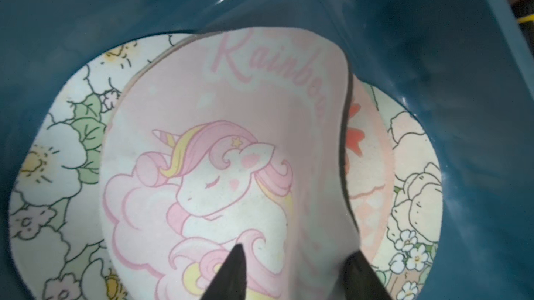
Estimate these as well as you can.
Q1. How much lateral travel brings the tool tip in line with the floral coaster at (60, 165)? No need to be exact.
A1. It comes to 13 cm left.

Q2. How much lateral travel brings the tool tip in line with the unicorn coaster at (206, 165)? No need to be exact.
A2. It comes to 5 cm left.

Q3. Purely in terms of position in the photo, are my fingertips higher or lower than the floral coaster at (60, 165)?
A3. In the photo, the fingertips appear lower than the floral coaster at (60, 165).

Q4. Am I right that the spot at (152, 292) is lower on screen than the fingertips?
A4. Yes.

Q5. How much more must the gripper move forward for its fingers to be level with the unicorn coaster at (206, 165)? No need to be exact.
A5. The unicorn coaster at (206, 165) is 5 cm ahead.

